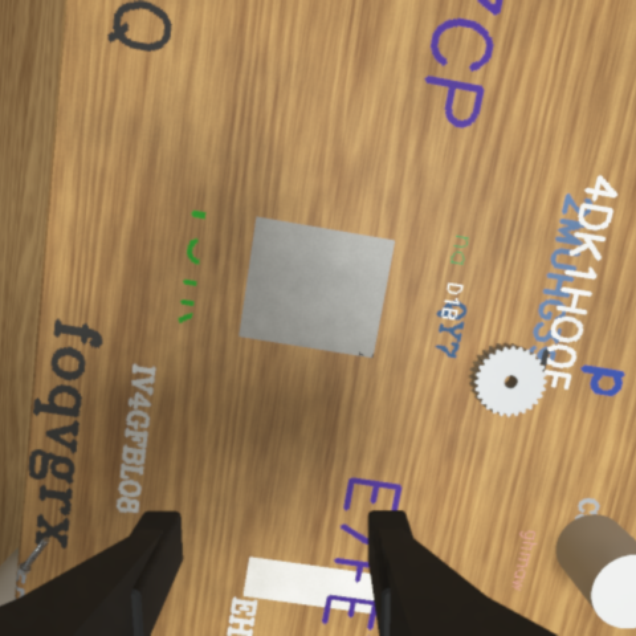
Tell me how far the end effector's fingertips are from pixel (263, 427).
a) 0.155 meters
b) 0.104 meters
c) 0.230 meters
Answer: b
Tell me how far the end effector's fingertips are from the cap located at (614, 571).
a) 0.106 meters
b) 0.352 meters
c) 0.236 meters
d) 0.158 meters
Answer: d
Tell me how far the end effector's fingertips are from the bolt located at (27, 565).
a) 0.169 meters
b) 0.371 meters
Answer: a
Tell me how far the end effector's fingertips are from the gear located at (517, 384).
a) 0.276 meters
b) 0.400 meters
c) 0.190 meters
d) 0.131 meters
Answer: d
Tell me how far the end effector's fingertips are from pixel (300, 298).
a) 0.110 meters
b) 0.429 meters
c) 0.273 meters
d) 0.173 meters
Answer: a
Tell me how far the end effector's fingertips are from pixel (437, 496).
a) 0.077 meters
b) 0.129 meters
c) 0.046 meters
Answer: b
